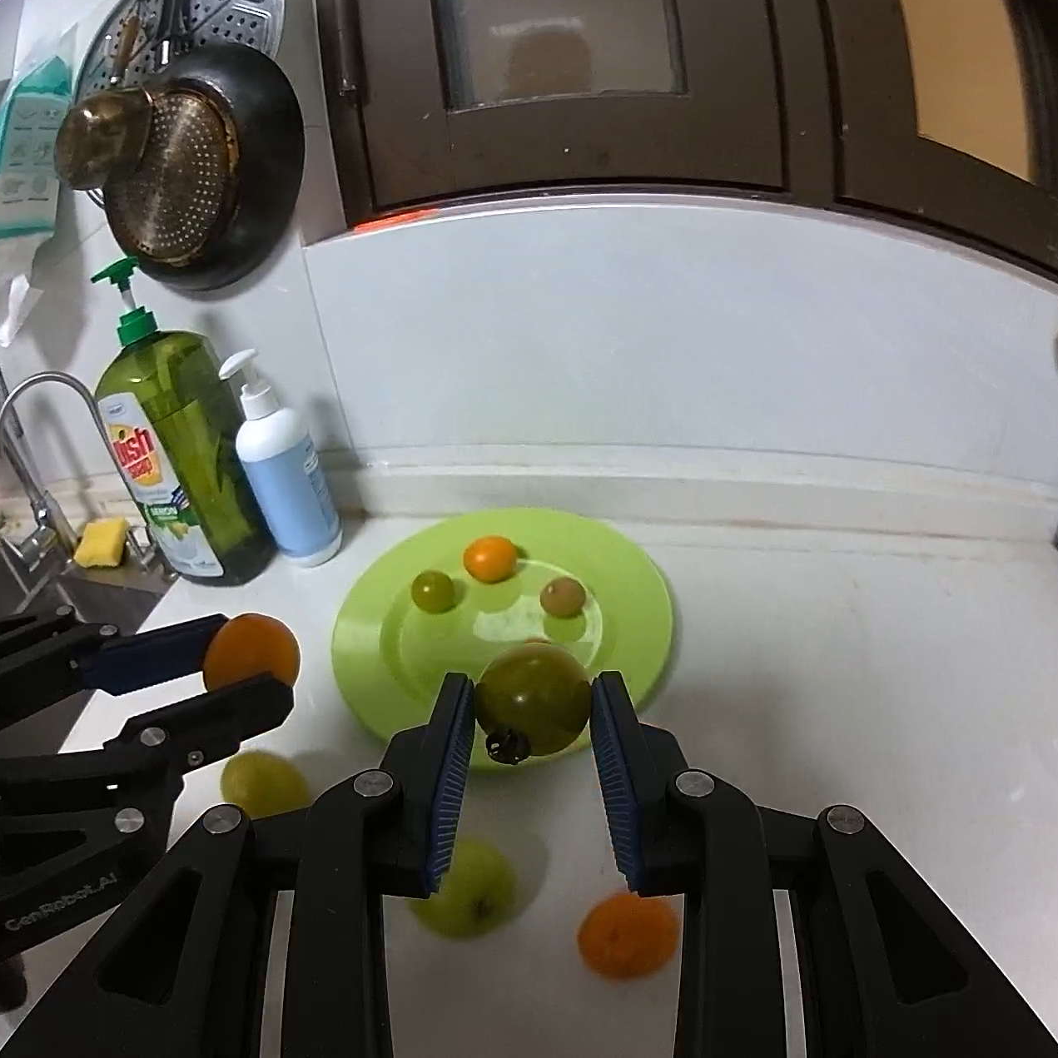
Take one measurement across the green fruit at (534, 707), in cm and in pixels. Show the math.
True span ≈ 2.6 cm
Edge pixels: (516, 648), (550, 754)
Span in pixels = √((550 - 516)² + (754 - 648)²) = 111 px
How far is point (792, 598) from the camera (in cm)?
33.1
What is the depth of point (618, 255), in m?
0.299
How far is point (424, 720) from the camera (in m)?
0.276
